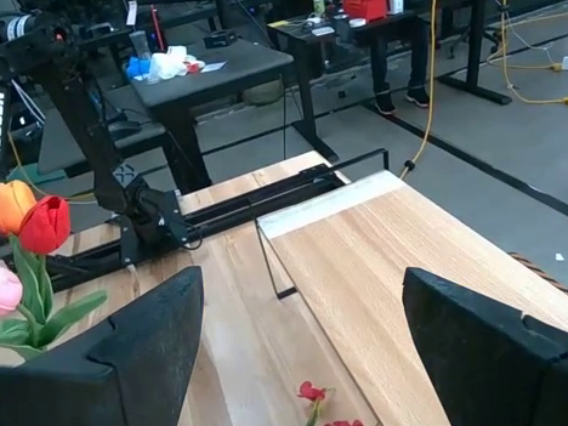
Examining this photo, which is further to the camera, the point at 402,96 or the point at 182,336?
the point at 402,96

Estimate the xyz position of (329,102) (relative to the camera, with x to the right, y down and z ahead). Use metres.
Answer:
(0.396, -0.966, 3.457)

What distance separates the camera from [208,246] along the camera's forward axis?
2.405ft

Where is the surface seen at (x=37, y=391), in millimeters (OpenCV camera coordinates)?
(-26, 19, 41)

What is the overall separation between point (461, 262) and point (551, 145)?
2523mm

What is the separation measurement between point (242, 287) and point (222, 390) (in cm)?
17.8

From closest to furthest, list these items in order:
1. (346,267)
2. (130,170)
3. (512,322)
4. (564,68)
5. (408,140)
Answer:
1. (512,322)
2. (346,267)
3. (130,170)
4. (408,140)
5. (564,68)

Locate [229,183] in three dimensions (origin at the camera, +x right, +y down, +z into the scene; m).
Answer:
(-0.126, -0.068, 0.914)

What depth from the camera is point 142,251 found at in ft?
2.379

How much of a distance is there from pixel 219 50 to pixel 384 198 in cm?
115.8

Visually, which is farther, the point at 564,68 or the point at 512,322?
the point at 564,68

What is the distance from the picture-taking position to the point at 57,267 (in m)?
0.687

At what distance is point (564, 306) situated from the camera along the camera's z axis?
332 mm

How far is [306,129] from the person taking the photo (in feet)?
10.113

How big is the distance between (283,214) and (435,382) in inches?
16.85

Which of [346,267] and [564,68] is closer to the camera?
[346,267]

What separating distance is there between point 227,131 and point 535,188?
2357 millimetres

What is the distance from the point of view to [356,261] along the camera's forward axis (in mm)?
423

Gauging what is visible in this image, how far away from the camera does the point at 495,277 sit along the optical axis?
1.215ft

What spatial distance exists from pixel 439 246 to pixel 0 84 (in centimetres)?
53.7

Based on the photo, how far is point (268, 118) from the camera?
3568mm

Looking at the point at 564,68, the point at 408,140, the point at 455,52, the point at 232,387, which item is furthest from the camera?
the point at 455,52

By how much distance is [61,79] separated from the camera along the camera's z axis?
20.37 inches
